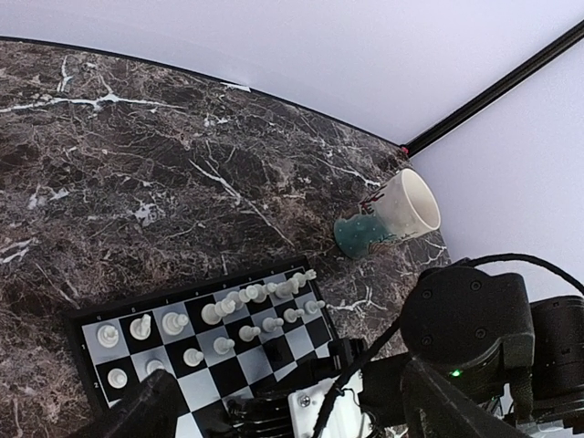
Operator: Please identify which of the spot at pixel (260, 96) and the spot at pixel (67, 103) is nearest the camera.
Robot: the spot at pixel (67, 103)
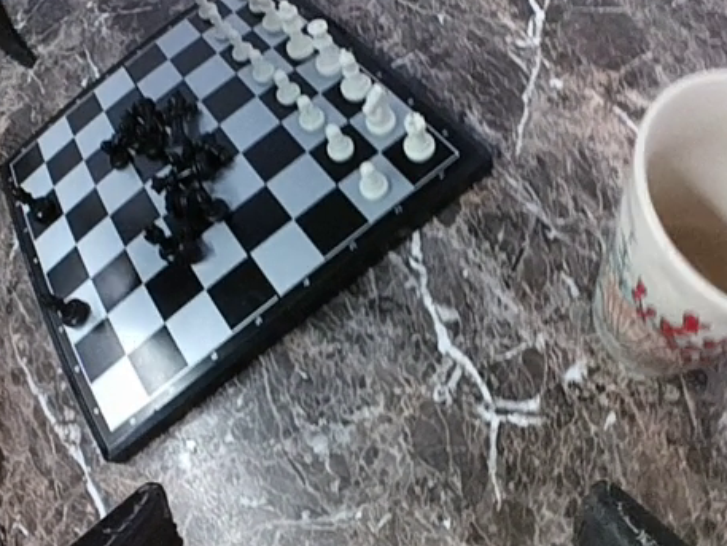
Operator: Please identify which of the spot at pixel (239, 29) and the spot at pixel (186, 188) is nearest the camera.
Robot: the spot at pixel (186, 188)
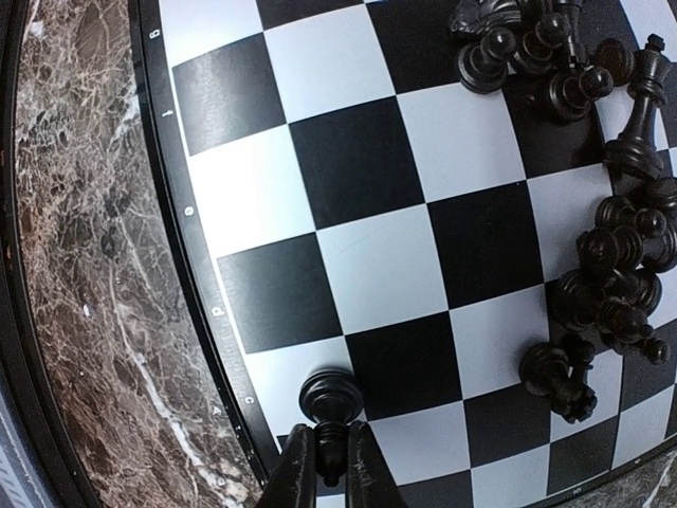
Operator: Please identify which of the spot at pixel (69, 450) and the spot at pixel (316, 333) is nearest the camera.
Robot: the spot at pixel (316, 333)
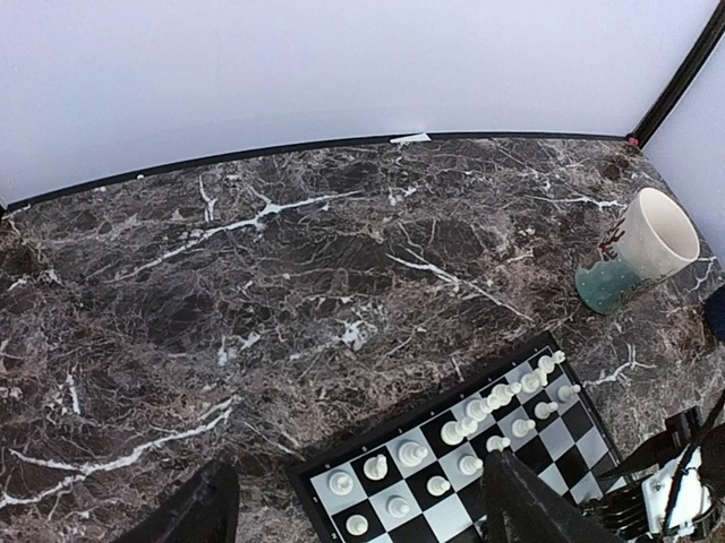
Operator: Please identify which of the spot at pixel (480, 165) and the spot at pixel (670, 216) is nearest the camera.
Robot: the spot at pixel (670, 216)
